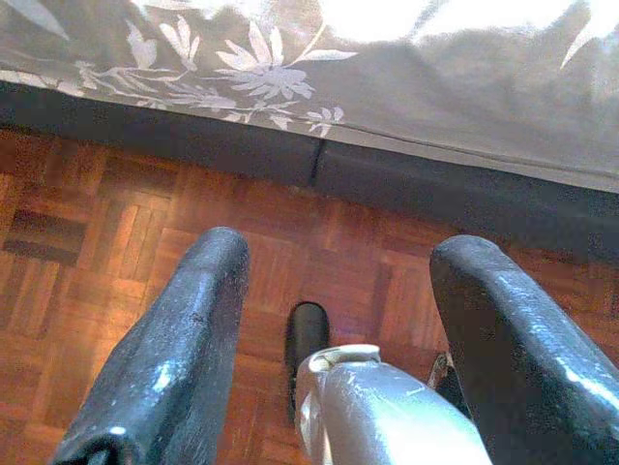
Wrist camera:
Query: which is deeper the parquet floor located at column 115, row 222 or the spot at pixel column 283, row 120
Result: The parquet floor located at column 115, row 222
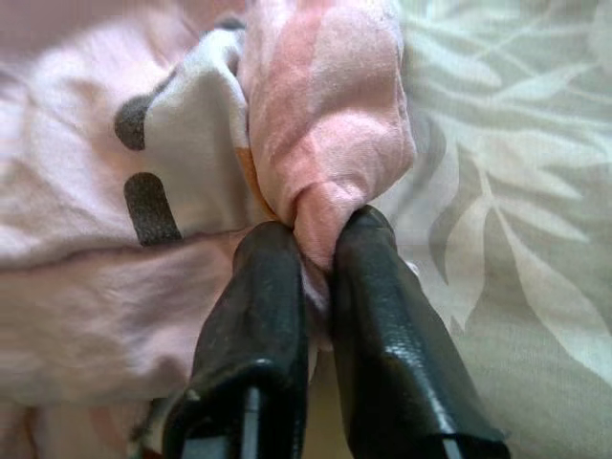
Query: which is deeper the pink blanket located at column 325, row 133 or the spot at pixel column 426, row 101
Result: The spot at pixel column 426, row 101
